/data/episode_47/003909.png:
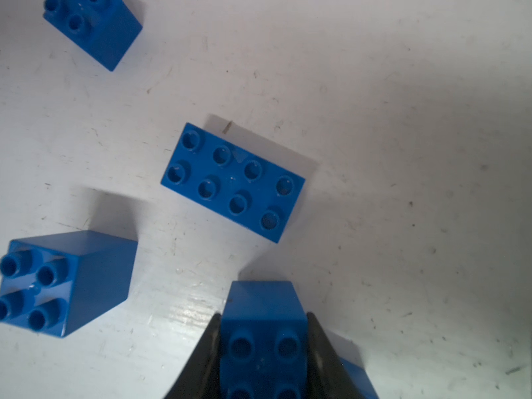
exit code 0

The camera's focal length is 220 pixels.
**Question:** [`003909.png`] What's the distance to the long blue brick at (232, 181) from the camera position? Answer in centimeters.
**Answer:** approximately 10.6 centimetres

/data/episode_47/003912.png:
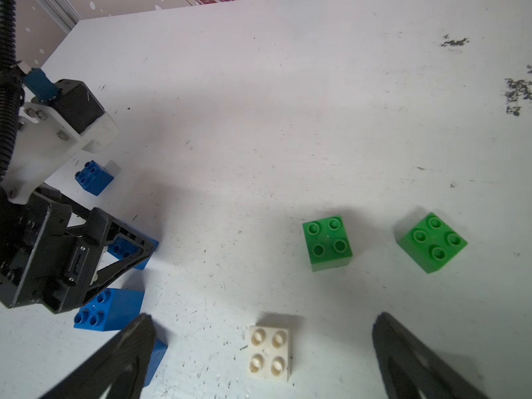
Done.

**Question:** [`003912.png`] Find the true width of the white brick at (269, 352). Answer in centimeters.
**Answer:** approximately 3.2 centimetres

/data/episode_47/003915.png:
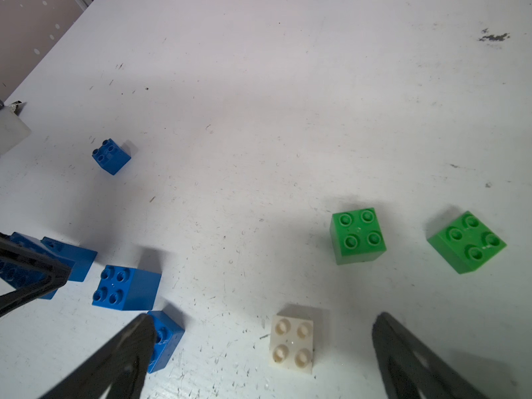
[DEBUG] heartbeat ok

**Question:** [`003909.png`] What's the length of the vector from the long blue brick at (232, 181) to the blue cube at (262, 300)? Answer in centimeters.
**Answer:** approximately 5.1 centimetres

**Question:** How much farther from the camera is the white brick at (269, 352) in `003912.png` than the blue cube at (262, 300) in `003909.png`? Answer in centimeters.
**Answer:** 7.4 centimetres

